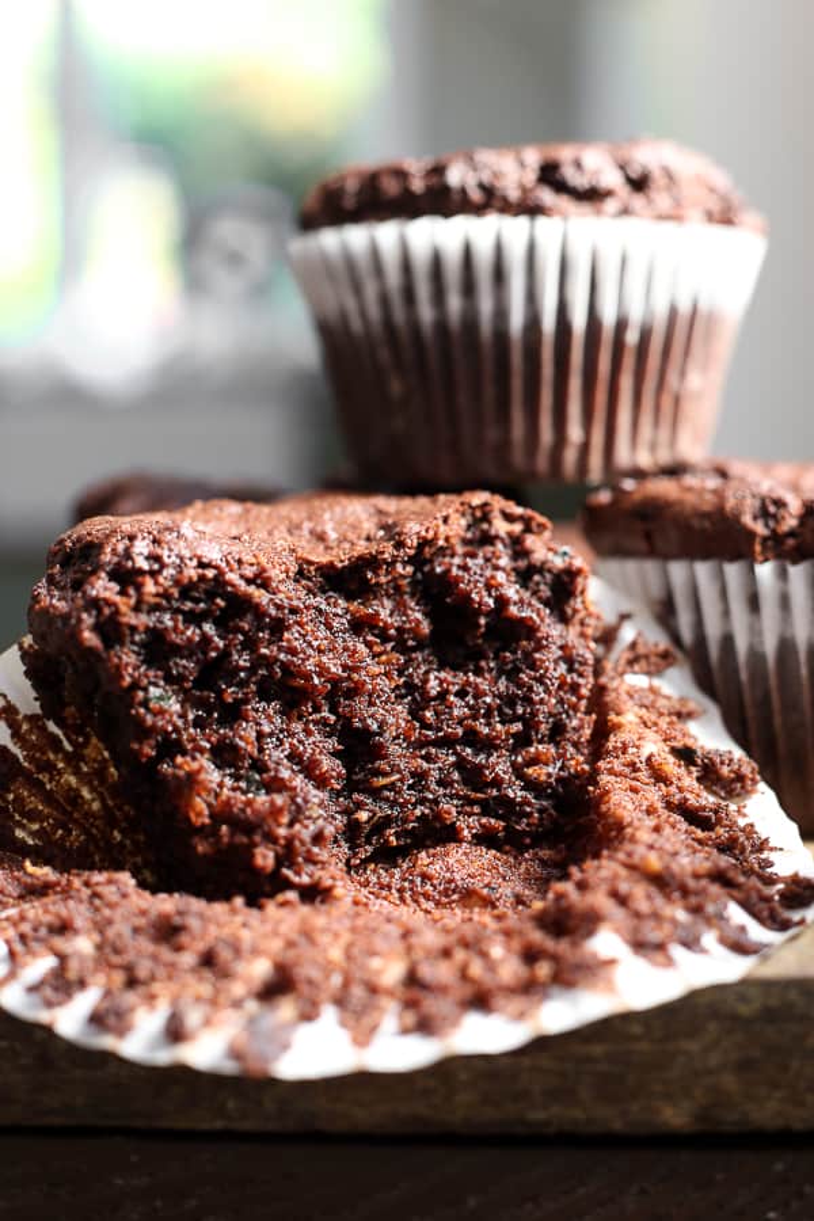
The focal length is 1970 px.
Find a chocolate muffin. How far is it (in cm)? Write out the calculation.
Pixel: (320, 680)
Opposite edges: (31, 676), (589, 680)
Apparent size = √((589 − 31)² + (680 − 676)²) = 558 px
Real size ≈ 6.8 cm
Distance = focal length × real size ÷ apparent size = 1970 × 6.8 ÷ 558 = 24.0 cm
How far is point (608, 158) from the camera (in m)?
0.279
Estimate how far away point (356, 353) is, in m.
0.301
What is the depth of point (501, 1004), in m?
0.207
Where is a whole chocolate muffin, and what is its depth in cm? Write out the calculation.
Pixel: (528, 307)
Opposite edges: (320, 327), (752, 286)
Apparent size = √((752 − 320)² + (327 − 286)²) = 434 px
Real size ≈ 6.3 cm
Distance = focal length × real size ÷ apparent size = 1970 × 6.3 ÷ 434 = 28.6 cm
